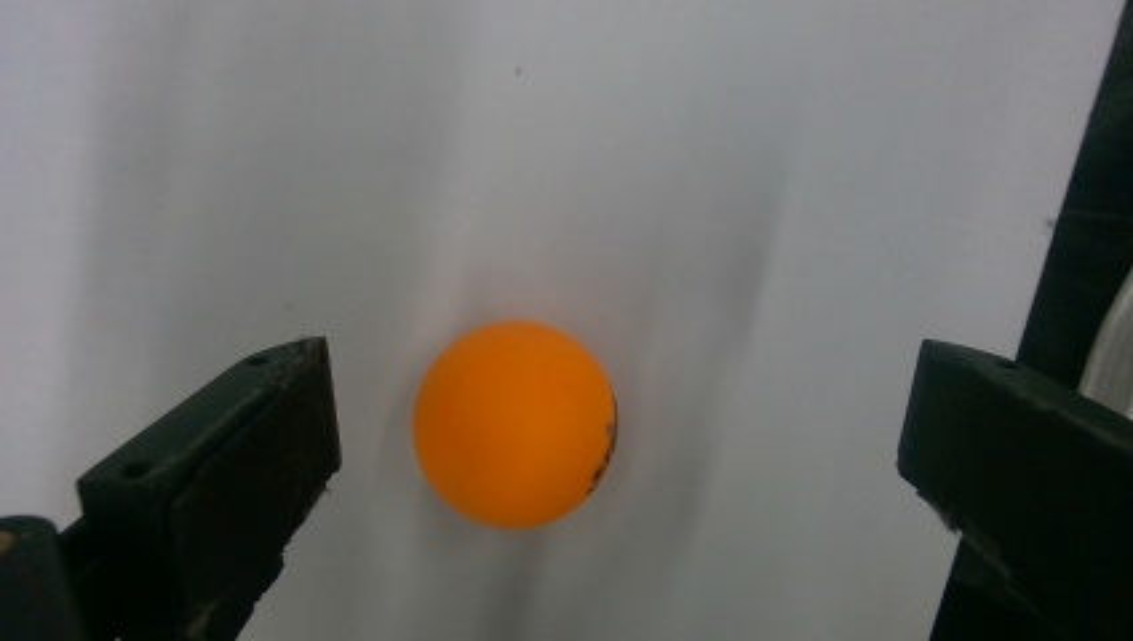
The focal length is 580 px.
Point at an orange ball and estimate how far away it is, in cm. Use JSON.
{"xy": [517, 423], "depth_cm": 10.3}
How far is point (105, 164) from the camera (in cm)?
12.7
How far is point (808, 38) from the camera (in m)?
0.129
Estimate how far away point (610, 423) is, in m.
0.108
